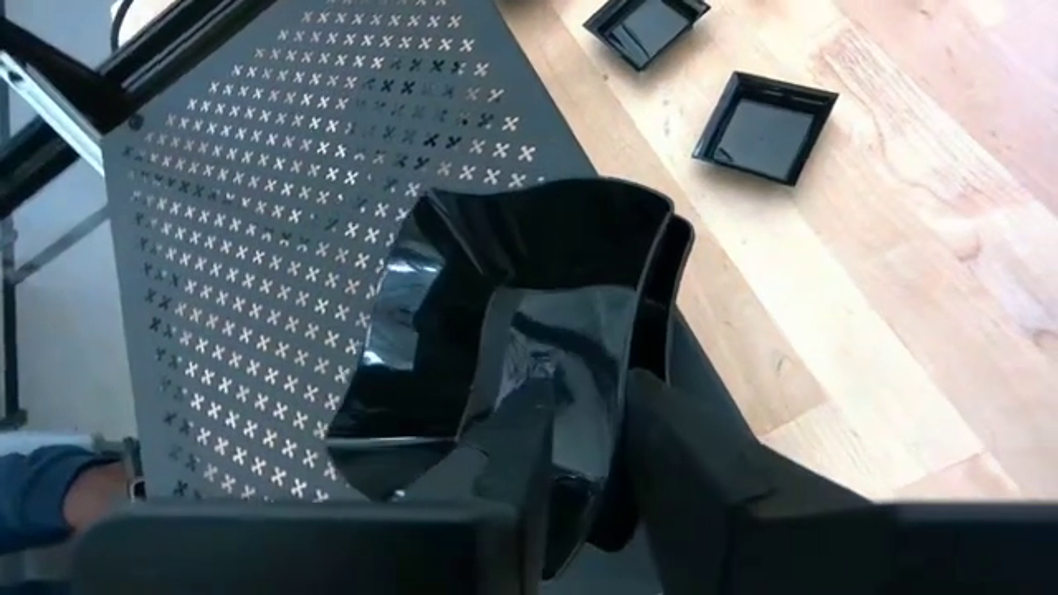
depth of the square mini plate at 769,116: 322 mm
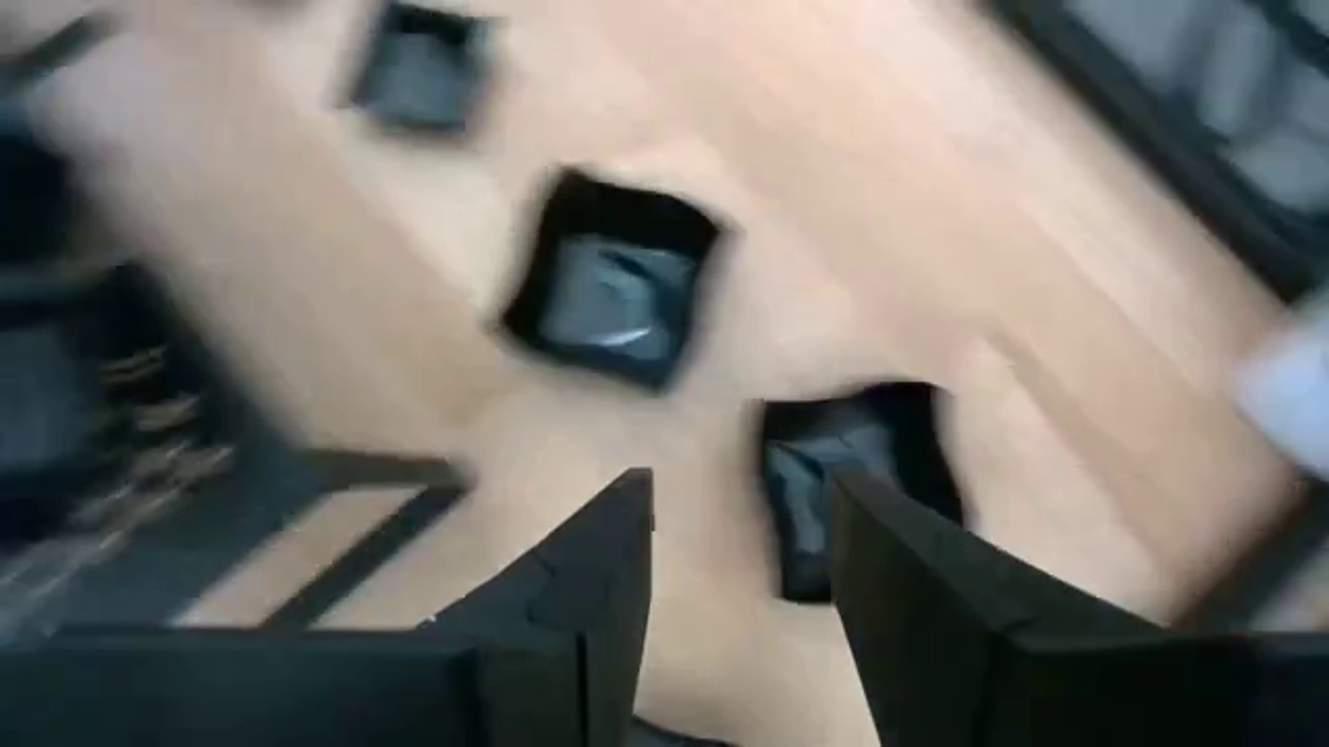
depth of the glossy black wavy-edged dish at 626,241: 320 mm
